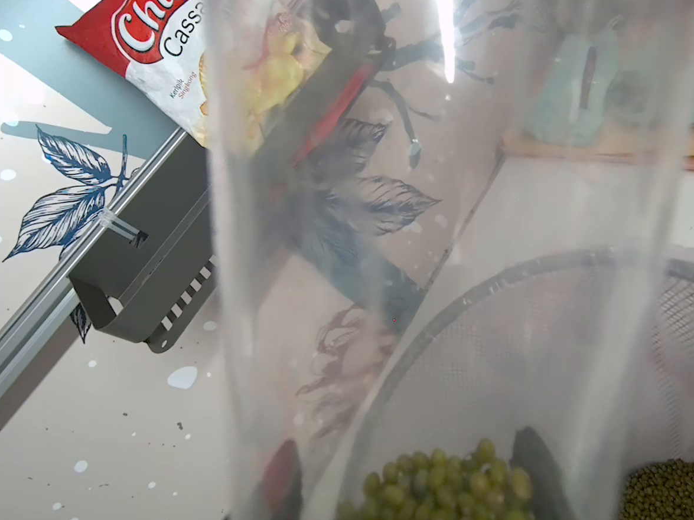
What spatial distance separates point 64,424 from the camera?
52.6 centimetres

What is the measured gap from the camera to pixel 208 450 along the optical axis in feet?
1.99

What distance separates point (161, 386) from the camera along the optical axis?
56.5 cm

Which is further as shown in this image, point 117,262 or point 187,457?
point 187,457

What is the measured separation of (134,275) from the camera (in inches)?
18.92

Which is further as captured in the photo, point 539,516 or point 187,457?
point 187,457

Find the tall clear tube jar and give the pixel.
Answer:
(447, 188)

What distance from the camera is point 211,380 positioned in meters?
0.59

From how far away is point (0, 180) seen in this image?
457mm

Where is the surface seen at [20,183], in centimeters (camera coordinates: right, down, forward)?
(-33.8, -7.9, 46.4)

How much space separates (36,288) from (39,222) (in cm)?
6.8

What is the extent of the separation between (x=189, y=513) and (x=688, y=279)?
660 millimetres

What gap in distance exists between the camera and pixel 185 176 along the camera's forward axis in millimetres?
473

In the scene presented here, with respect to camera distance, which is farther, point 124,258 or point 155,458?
point 155,458

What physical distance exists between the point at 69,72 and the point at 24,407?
1.147ft

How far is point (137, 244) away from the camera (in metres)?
0.47

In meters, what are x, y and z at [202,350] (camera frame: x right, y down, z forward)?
(-0.189, 0.111, 0.578)

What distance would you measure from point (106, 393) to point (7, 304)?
141 mm
